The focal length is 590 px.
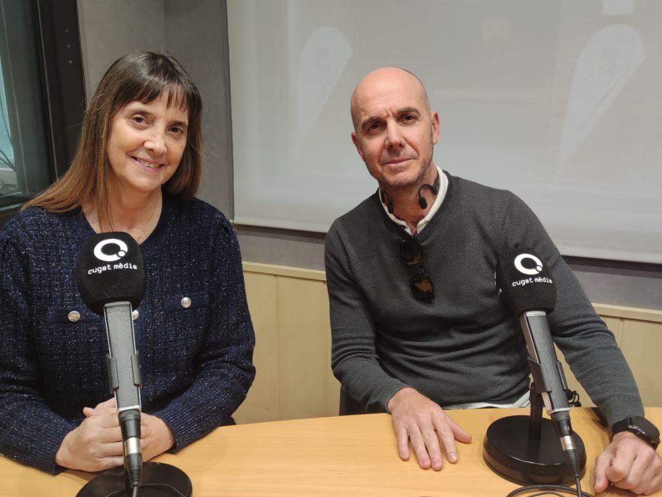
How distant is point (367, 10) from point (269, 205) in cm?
81

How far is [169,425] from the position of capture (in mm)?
1071

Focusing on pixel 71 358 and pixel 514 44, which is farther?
pixel 514 44

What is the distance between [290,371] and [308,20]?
4.56 feet

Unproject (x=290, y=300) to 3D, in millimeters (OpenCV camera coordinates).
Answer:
(-167, 212, 2402)

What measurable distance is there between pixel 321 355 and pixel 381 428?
1276mm

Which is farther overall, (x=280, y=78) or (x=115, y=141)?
(x=280, y=78)

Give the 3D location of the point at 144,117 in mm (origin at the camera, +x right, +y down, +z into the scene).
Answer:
(-396, -277, 1245)

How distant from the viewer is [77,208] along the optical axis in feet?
4.18

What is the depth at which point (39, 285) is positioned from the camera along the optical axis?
1185 millimetres

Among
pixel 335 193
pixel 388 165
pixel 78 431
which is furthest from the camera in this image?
pixel 335 193

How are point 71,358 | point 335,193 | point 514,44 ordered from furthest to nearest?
point 335,193, point 514,44, point 71,358

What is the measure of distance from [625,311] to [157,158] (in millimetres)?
1557

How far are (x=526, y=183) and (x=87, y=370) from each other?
1.46 m

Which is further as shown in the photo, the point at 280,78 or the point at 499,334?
the point at 280,78

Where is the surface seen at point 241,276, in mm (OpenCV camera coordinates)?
(-211, 65, 1393)

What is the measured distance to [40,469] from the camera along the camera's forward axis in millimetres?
1011

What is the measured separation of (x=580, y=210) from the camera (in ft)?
6.39

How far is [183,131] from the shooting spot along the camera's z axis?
132 cm

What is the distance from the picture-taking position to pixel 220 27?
2267 mm

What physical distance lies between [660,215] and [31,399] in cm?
181

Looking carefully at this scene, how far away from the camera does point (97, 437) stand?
97 cm

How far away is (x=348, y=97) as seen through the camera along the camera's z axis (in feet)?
7.04
